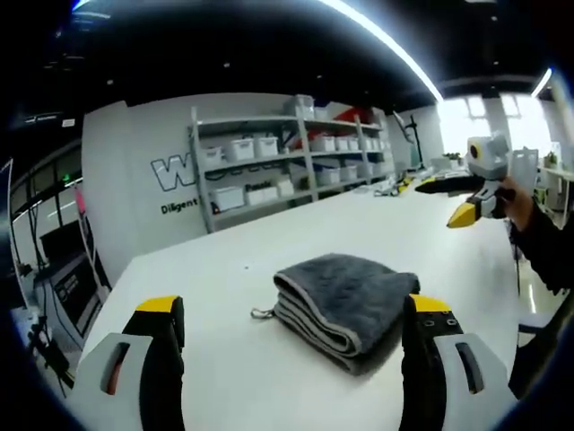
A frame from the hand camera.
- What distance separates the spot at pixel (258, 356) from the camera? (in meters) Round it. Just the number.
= 0.21
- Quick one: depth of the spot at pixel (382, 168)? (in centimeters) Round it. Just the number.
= 459
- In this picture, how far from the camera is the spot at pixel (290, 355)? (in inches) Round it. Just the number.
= 8
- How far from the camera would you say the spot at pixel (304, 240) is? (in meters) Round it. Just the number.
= 0.65
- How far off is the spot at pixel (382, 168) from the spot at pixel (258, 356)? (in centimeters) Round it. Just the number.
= 526
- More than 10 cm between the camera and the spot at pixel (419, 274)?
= Yes.
